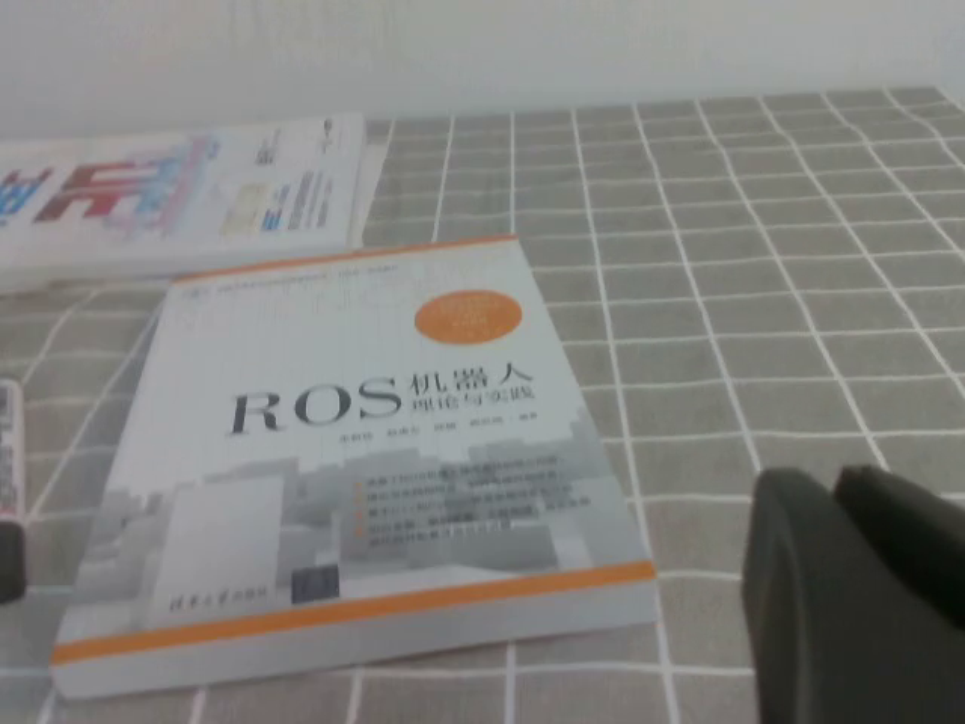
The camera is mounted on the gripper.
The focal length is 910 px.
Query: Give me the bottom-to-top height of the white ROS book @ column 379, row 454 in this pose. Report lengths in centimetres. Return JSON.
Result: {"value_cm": 2.2}
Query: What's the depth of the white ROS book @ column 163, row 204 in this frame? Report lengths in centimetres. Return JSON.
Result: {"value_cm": 58.0}
